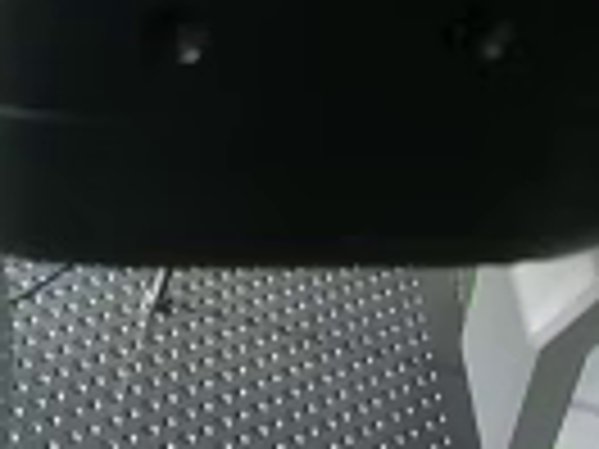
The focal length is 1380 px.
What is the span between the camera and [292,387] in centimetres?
77.0

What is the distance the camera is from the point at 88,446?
670 millimetres

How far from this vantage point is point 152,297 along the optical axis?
2.605 feet

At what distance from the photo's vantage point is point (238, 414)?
0.73 meters

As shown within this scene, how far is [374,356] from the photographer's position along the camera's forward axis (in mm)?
826

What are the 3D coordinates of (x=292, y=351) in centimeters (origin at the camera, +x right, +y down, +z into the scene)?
(-0.3, 7.3, 80.2)

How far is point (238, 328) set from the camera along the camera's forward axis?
31.53 inches

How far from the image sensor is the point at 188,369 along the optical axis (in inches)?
29.67

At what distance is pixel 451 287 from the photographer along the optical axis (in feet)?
3.03

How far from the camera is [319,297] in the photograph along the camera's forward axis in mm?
863
